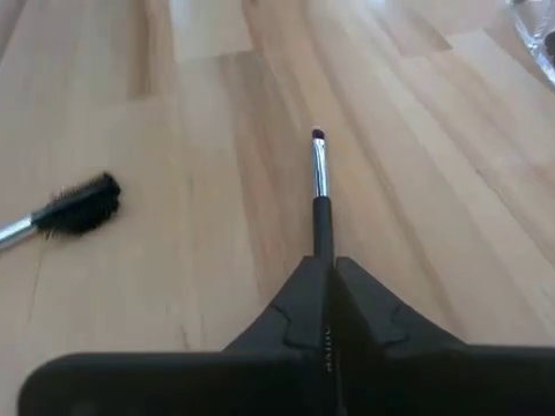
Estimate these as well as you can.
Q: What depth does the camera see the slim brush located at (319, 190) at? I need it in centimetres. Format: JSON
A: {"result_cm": 13.3}
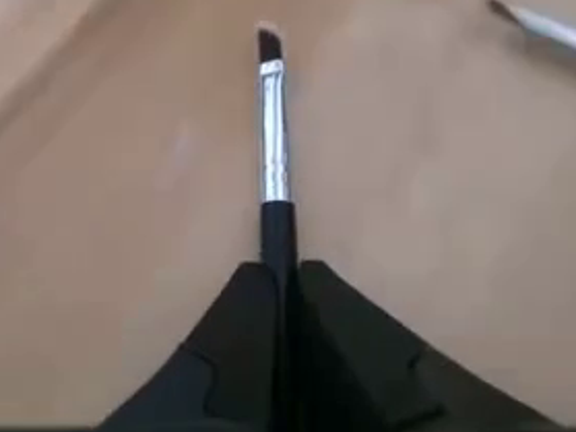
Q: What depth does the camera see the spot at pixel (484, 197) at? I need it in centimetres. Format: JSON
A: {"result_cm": 11.3}
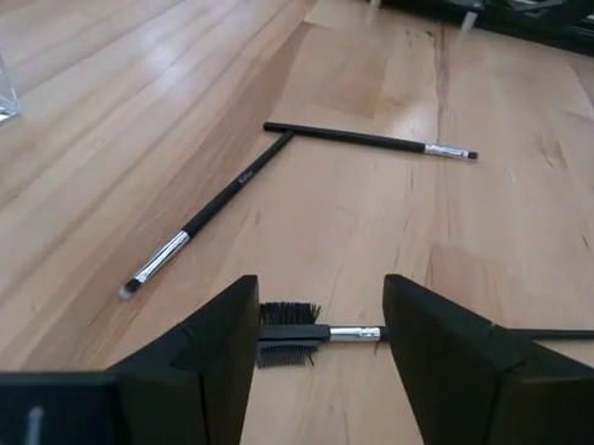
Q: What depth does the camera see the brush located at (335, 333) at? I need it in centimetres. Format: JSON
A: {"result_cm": 16.0}
